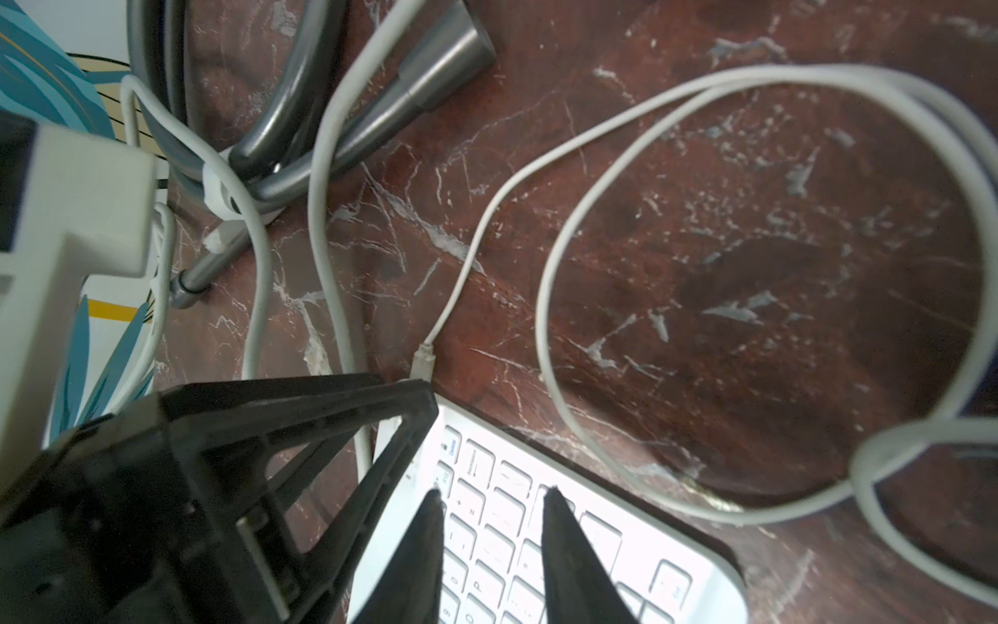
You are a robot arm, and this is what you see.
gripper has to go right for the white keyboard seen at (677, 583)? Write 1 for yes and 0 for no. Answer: 1
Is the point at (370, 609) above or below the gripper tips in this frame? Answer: below
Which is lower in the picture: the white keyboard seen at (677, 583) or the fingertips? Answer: the white keyboard seen at (677, 583)
